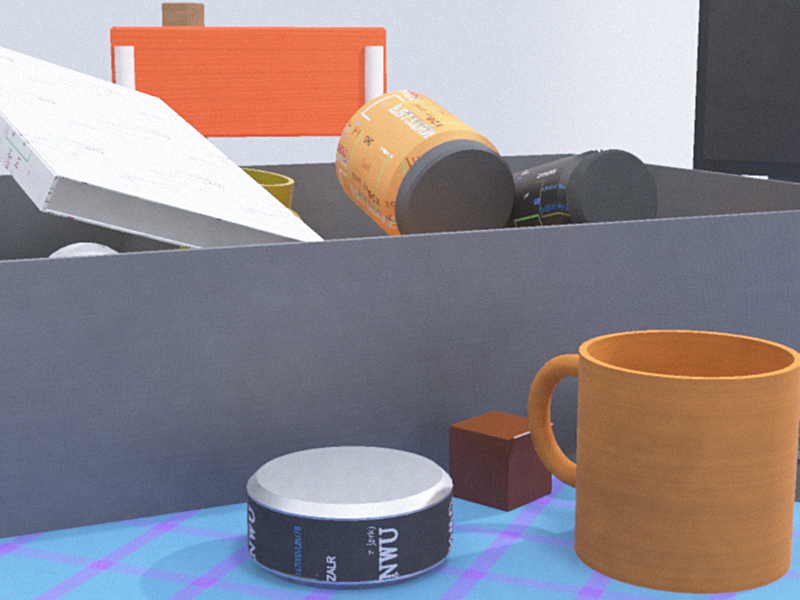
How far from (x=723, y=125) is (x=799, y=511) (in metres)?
0.53

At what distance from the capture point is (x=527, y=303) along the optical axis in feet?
2.21

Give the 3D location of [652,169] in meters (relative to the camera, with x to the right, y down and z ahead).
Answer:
(0.192, -0.099, 1.026)

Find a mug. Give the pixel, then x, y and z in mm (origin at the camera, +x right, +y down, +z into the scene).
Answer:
(679, 457), at (107, 60, 515)

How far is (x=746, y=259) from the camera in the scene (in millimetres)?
727

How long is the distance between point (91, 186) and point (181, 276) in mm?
93

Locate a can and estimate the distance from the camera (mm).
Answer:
[349, 517], 517 mm

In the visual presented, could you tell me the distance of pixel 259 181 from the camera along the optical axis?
0.95 metres

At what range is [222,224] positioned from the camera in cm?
70.7

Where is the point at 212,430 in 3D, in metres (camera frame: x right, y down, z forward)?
(-0.085, 0.059, 0.614)

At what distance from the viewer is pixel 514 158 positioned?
3.640 feet

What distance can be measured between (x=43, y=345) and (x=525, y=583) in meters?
0.23

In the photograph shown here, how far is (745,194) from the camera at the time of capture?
0.93 metres

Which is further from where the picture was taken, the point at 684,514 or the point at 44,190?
the point at 44,190

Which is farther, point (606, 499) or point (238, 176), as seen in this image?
point (238, 176)

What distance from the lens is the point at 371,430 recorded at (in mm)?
648

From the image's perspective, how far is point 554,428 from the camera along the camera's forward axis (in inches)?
27.28

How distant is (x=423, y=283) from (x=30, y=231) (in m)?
0.41
